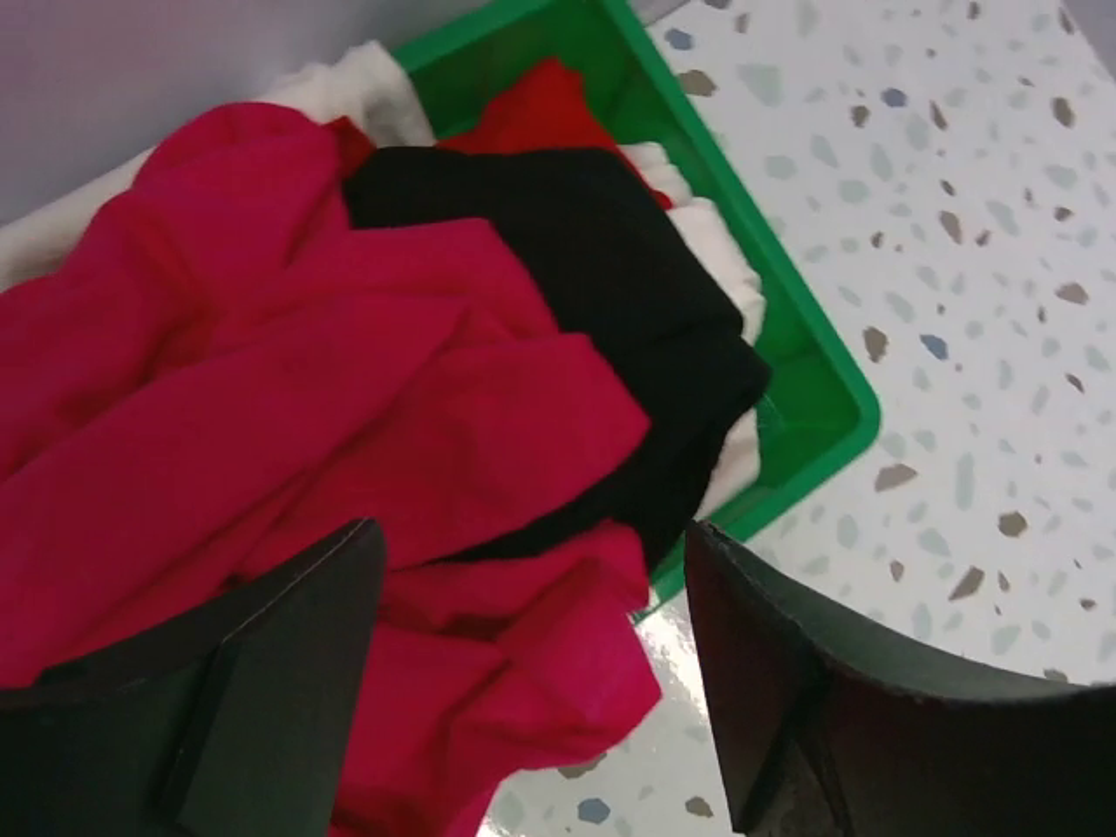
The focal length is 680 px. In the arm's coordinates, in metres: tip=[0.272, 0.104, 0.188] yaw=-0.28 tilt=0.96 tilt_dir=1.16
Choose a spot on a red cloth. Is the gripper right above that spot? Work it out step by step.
Red cloth: pixel (246, 374)
Going straight down, the gripper lands at: (501, 523)
Gap right in the picture ~ -0.075 m
Gap up in the picture ~ 0.043 m
Picture right, in the arm's axes = (cos(yaw), sin(yaw)) = (cos(-0.28), sin(-0.28)) = (0.961, -0.276)
Picture up, in the arm's axes = (-sin(yaw), cos(yaw)) = (0.276, 0.961)
Move = gap right * picture right + gap up * picture up = -0.075 * (0.961, -0.276) + 0.043 * (0.276, 0.961) = (-0.060, 0.062) m
New position = tip + move = (0.272, 0.104) + (-0.060, 0.062) = (0.212, 0.166) m
Length of the move = sqrt((-0.060)**2 + 0.062**2) = 0.086 m
Lined up (within 0.02 m)? 0.086 >= 0.02, so no
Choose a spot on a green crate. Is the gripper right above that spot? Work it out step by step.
Green crate: pixel (820, 410)
Going straight down, the gripper lands at: (501, 523)
Gap right in the picture ~ 0.156 m
Gap up in the picture ~ 0.049 m
Picture right, in the arm's axes = (cos(yaw), sin(yaw)) = (cos(-0.28), sin(-0.28)) = (0.961, -0.276)
Picture up, in the arm's axes = (-sin(yaw), cos(yaw)) = (0.276, 0.961)
Move = gap right * picture right + gap up * picture up = 0.156 * (0.961, -0.276) + 0.049 * (0.276, 0.961) = (0.163, 0.004) m
New position = tip + move = (0.272, 0.104) + (0.163, 0.004) = (0.435, 0.108) m
Length of the move = sqrt(0.163**2 + 0.004**2) = 0.163 m
Lined up (within 0.02 m)? 0.163 >= 0.02, so no
